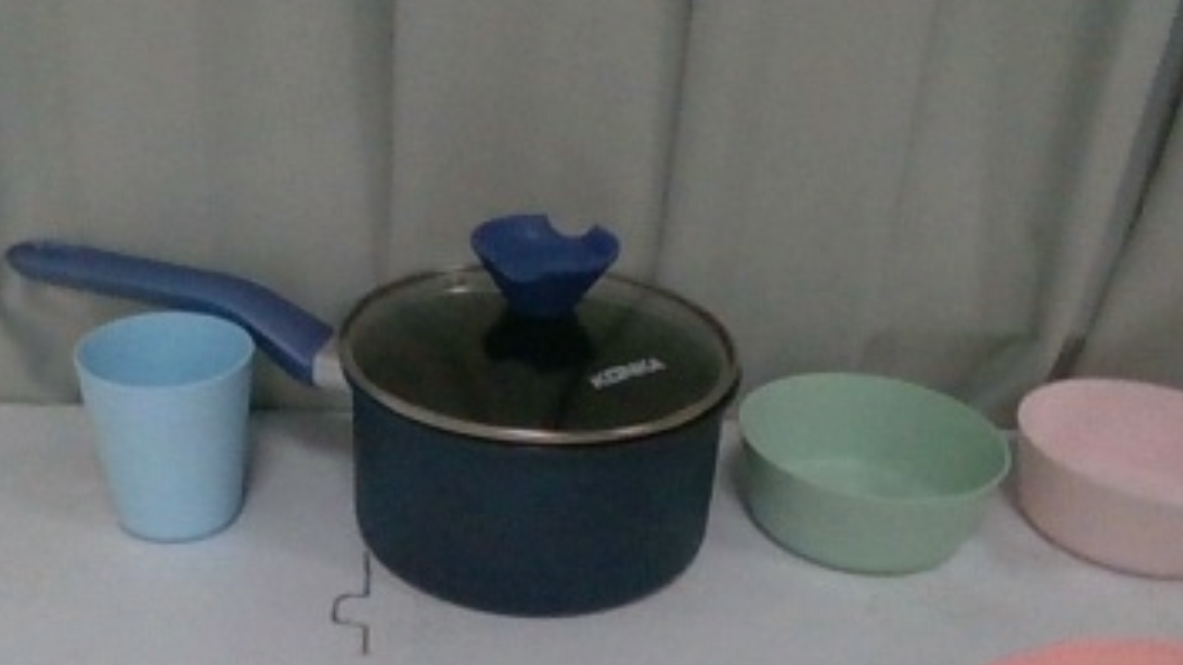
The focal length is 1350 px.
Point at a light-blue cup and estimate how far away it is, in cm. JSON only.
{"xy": [159, 411], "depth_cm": 55.8}
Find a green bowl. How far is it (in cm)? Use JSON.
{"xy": [892, 508], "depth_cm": 56.4}
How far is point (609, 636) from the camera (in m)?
0.55
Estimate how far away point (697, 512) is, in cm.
57.0
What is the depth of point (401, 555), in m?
0.57
